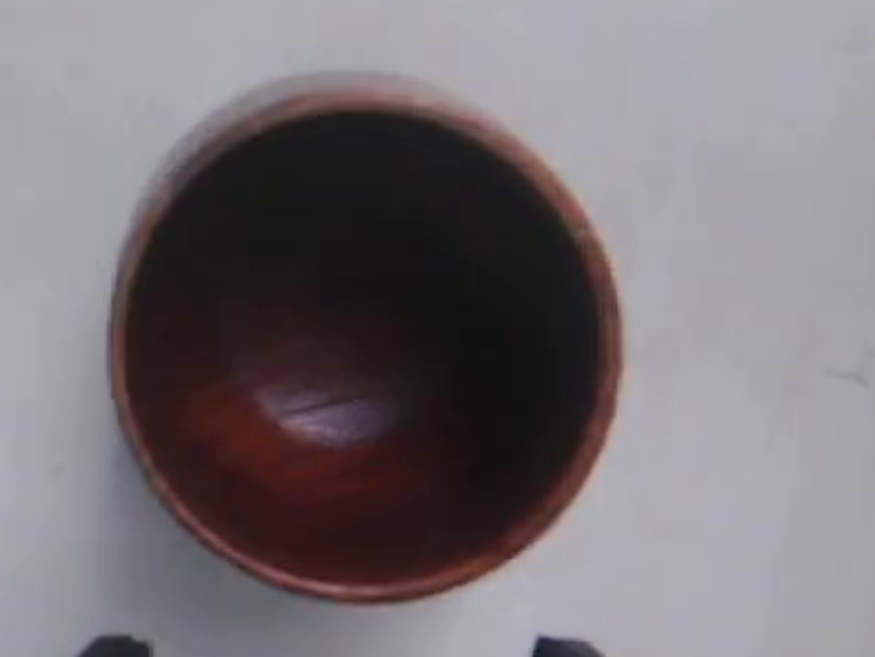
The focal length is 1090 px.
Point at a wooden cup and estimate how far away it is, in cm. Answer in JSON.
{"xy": [365, 347], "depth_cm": 20.3}
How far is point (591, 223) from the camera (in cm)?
21.4
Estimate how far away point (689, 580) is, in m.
0.230
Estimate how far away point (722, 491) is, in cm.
22.6
